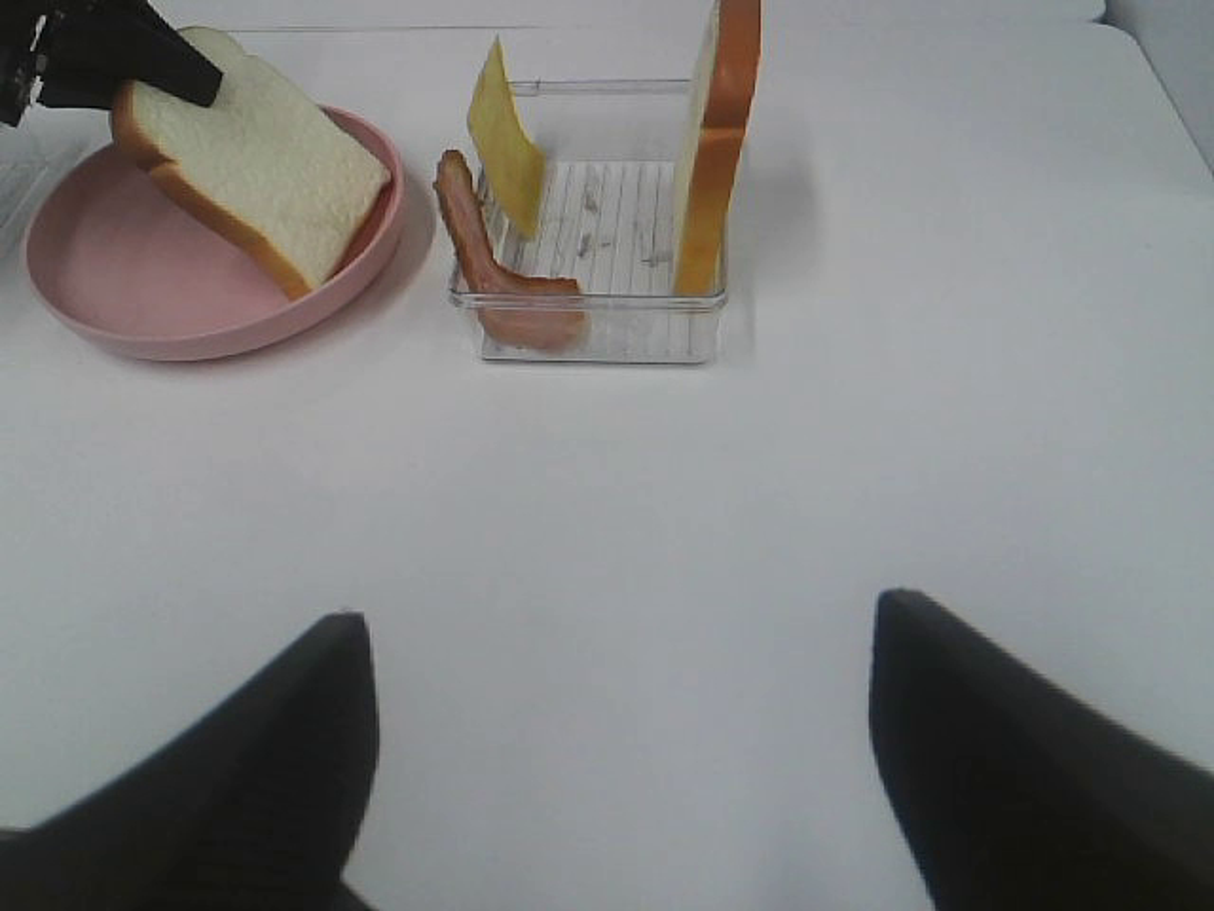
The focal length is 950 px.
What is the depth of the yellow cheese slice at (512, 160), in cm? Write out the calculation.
Physical size ≈ 9.0 cm
Edges: (479, 75), (538, 227)
Size in the image = √((538 − 479)² + (227 − 75)²) = 163 px
Depth = focal length × physical size / size in the image = 950 × 9.0 / 163 = 52.5 cm
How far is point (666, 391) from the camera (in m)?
0.46
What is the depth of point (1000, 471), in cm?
42.1
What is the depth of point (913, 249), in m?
0.52
